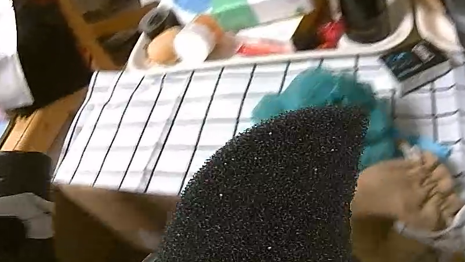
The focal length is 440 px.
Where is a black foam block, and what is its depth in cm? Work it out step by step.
Pixel: (254, 250)
Edges: (165, 235), (350, 251)
Apparent size = sqrt((350 - 165)^2 + (251 - 235)^2) = 186 px
Physical size ≈ 4.7 cm
Distance = focal length * physical size / apparent size = 440 * 4.7 / 186 = 11.1 cm
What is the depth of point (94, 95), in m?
0.662
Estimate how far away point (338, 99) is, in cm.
37.2
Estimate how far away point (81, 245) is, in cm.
33.8
